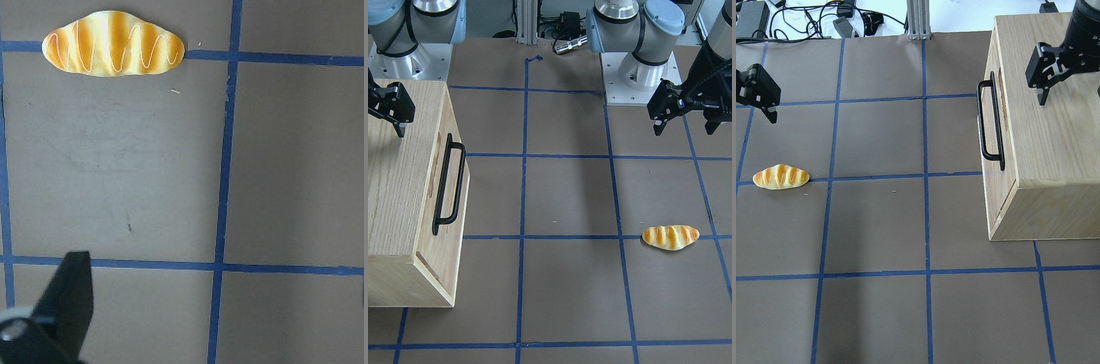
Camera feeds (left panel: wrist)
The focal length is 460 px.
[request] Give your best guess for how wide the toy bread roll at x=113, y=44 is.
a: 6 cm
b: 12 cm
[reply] a
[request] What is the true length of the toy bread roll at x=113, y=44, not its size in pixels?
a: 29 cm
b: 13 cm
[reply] b
